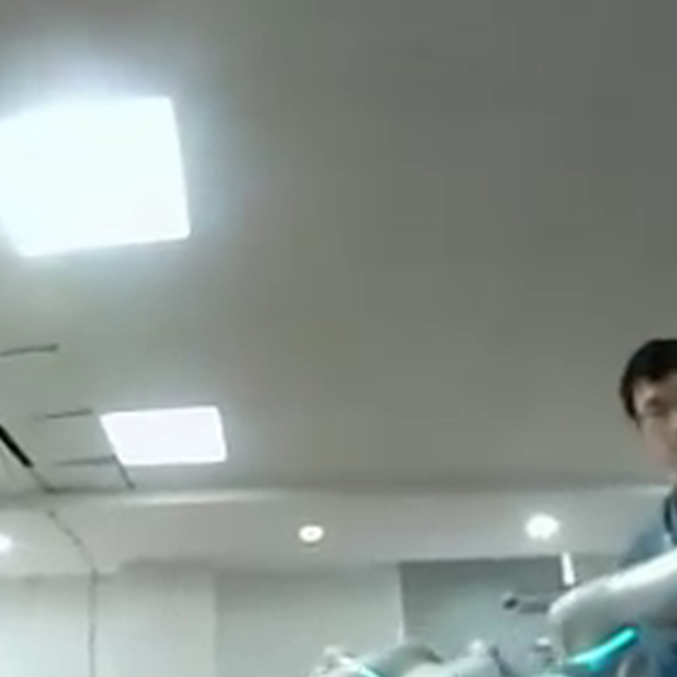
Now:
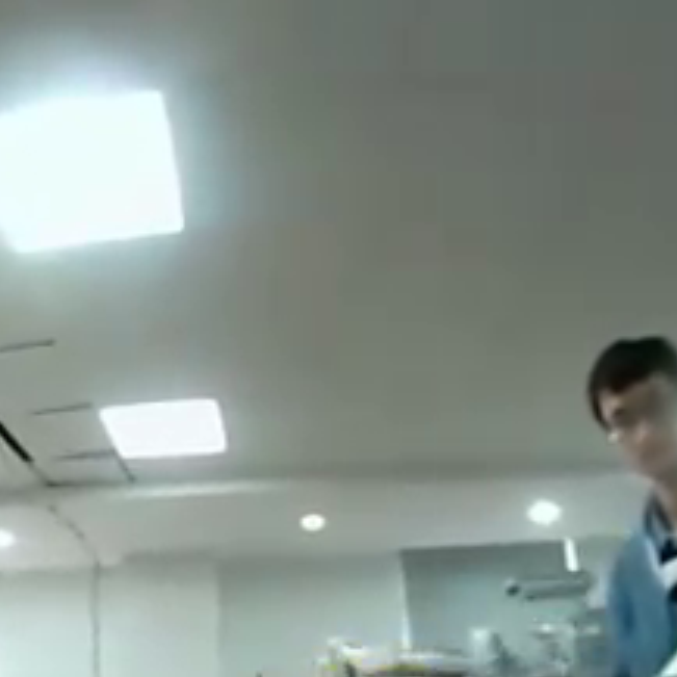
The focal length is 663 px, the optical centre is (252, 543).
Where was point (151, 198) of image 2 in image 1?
[157, 203]
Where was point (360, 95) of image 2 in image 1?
[367, 106]
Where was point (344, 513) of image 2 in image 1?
[342, 525]
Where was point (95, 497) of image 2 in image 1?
[93, 504]
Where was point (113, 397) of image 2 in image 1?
[115, 404]
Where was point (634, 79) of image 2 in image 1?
[640, 94]
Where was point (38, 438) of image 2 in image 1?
[39, 443]
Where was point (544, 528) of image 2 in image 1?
[541, 542]
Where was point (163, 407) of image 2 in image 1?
[164, 414]
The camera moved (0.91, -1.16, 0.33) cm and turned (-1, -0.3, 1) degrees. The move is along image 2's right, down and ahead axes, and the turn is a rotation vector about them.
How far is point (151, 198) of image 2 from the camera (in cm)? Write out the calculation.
Match in image 1: (157, 203)
Lens distortion: too large to triangulate
Depth: about 177.0 cm
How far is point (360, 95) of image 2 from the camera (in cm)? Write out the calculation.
Match in image 1: (367, 106)
Lens distortion: too large to triangulate
Depth: about 149.3 cm
